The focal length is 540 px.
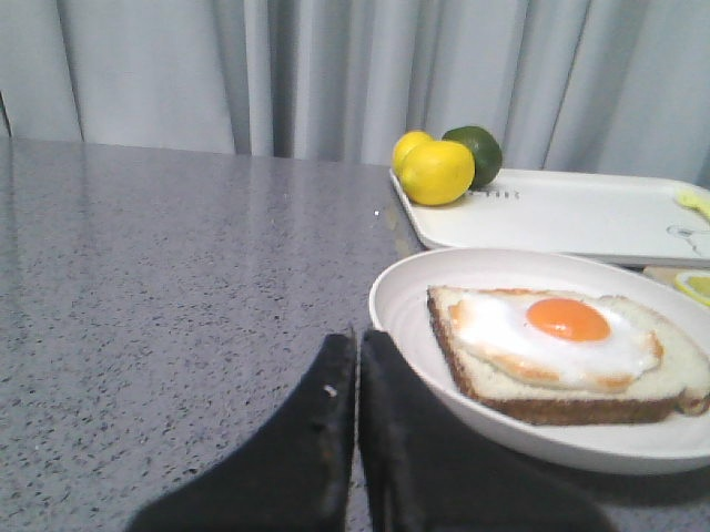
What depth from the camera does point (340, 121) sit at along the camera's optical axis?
0.733m

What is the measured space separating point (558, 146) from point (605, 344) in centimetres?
50.7

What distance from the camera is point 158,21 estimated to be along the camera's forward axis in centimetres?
63.4

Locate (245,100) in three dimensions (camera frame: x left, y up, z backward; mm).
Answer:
(143, 183, -706)

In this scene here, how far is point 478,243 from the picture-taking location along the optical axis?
1.514ft

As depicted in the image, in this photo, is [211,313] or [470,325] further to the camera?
[211,313]

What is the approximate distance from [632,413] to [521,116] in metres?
0.526

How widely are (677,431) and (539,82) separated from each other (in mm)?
530

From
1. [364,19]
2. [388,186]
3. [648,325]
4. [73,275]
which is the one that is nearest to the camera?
[648,325]

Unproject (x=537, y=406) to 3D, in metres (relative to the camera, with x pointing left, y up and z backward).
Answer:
(-0.080, -0.073, -0.241)

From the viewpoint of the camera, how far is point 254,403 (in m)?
0.248

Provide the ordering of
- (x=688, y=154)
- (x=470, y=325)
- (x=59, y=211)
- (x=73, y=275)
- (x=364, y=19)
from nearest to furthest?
(x=470, y=325) → (x=73, y=275) → (x=59, y=211) → (x=364, y=19) → (x=688, y=154)

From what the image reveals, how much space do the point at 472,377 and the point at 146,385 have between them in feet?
0.495

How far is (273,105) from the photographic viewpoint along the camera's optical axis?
0.705 m

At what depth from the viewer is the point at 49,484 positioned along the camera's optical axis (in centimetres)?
19.8

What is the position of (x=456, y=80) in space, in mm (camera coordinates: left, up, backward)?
(-127, 204, -690)

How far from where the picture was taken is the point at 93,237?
417 mm

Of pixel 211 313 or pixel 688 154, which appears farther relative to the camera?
pixel 688 154

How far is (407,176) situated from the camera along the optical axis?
531 millimetres

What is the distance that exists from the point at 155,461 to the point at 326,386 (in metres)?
0.150

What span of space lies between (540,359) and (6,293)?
306 millimetres

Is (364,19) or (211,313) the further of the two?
(364,19)

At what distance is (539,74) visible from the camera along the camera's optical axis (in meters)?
0.684
